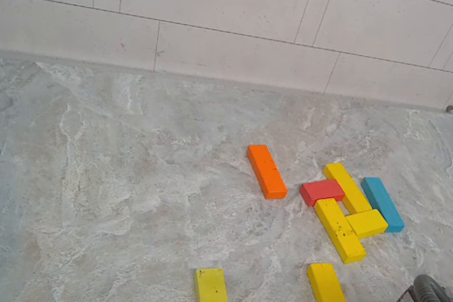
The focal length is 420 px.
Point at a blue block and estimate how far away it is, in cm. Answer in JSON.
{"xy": [372, 186], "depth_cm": 62.0}
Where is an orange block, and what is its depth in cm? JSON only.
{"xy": [271, 183], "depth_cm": 55.9}
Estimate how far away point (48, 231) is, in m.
0.422
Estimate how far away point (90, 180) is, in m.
0.481
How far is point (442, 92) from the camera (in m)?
0.889
